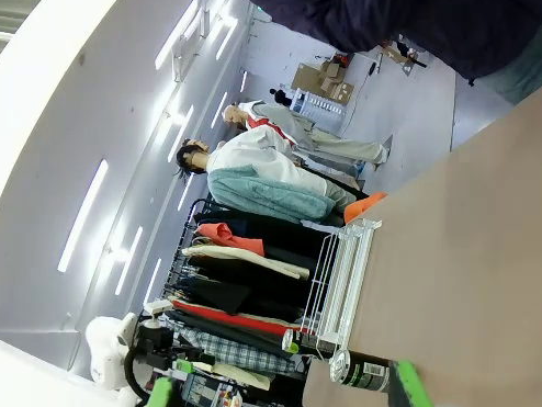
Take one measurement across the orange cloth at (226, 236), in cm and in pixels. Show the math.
Real size ≈ 34.5 cm
Edges: (201, 225), (263, 252)
Apparent size = √((263 - 201)² + (252 - 225)²) = 68 px
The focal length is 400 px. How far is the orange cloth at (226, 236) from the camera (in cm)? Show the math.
Distance from the camera = focal length · real size / apparent size = 400 · 34.5 / 68 = 202.9 cm
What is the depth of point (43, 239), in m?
2.51
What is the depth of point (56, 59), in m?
2.03
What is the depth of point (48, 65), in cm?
200.1
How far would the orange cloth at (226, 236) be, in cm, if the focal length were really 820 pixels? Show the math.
Distance from the camera = focal length · real size / apparent size = 820 · 34.5 / 68 = 416.0 cm
